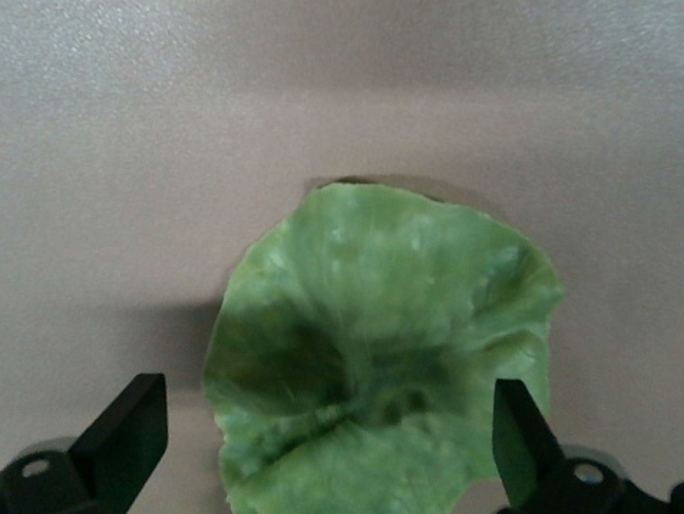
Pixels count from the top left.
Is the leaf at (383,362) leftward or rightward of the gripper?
Right

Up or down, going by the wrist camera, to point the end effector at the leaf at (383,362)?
Up

